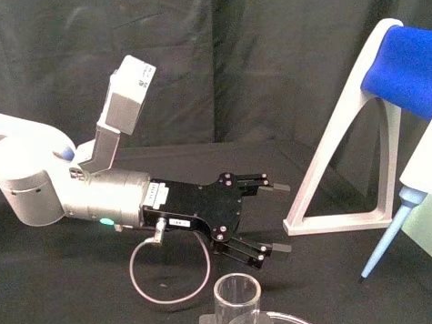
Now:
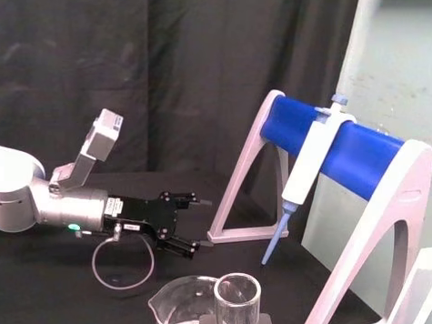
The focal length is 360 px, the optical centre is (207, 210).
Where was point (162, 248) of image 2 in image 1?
[220, 251]
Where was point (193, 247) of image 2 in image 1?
[262, 252]
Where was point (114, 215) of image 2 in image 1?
[156, 207]
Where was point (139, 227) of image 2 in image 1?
[189, 223]
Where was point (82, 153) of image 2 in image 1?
[100, 124]
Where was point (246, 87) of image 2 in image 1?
[336, 30]
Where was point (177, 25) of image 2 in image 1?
out of view
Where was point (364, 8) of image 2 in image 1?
out of view
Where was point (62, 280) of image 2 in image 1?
[101, 283]
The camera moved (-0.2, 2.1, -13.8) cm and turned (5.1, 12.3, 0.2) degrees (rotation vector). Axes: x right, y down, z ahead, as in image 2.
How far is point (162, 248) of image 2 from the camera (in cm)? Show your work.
Same point in image 1: (220, 251)
Lens distortion: small
Corrected for the turn = (220, 251) rotated by (-5.1, -12.3, -0.2) degrees = (142, 285)
Shift in y = 285 - 248 = 37 px
Pixels from centre = 285 - 210 = 75 px
Depth = (focal length * move down - pixels from centre * move ahead) / shift = (360 * 2.1 - 75 * (-13.8)) / 37 = (756 - (-1035)) / 37 = 1791 / 37 = 48.4 cm
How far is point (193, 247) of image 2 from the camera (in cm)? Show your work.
Same point in image 1: (262, 252)
Lens distortion: small
Corrected for the turn = (262, 252) rotated by (-5.1, -12.3, -0.2) degrees = (185, 284)
Shift in y = 284 - 247 = 37 px
Pixels from centre = 284 - 210 = 74 px
Depth = (focal length * move down - pixels from centre * move ahead) / shift = (360 * 2.1 - 74 * (-13.8)) / 37 = (756 - (-1021.2)) / 37 = 1777.2 / 37 = 48.0 cm
